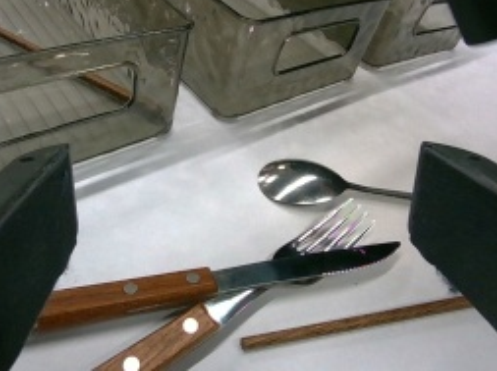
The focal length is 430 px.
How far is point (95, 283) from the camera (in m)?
0.188
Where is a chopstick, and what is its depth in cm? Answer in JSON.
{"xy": [101, 83], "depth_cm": 28.5}
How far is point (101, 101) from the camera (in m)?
0.278
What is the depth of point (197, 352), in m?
0.173
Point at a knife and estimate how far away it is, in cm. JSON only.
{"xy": [87, 305], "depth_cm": 16.8}
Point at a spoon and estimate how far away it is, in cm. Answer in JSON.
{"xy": [297, 181], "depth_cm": 25.8}
